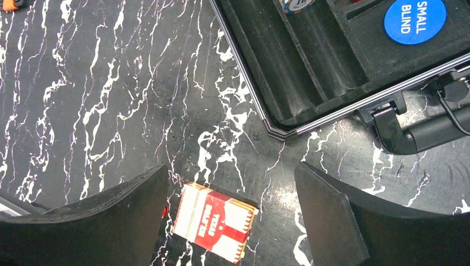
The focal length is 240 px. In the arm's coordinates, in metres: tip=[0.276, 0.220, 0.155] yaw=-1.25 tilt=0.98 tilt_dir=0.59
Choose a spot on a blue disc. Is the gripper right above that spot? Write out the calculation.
Blue disc: pixel (415, 16)
Where the gripper would land: (276, 157)
Gap right in the image ≈ 0.137 m
Gap up in the image ≈ 0.133 m
Image right, in the arm's axes = (cos(yaw), sin(yaw)) = (cos(-1.25), sin(-1.25)) = (0.315, -0.949)
Image up, in the arm's axes = (-sin(yaw), cos(yaw)) = (0.949, 0.315)
Move = gap right * image right + gap up * image up = 0.137 * (0.315, -0.949) + 0.133 * (0.949, 0.315) = (0.169, -0.088) m
New position = tip + move = (0.276, 0.220) + (0.169, -0.088) = (0.445, 0.132) m
Length of the move = sqrt(0.169^2 + (-0.088)^2) = 0.191 m
Lined up (within 0.02 m)? 0.191 >= 0.02, so no
